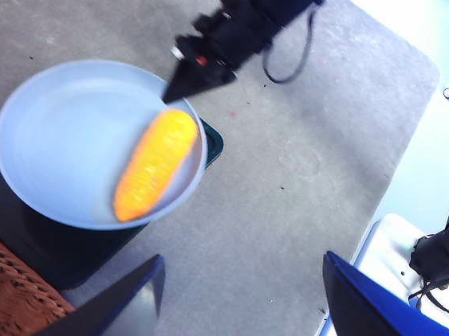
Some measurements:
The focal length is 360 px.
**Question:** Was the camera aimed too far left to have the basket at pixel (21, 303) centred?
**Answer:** No

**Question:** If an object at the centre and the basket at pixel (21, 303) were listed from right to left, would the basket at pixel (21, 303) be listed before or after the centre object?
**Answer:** After

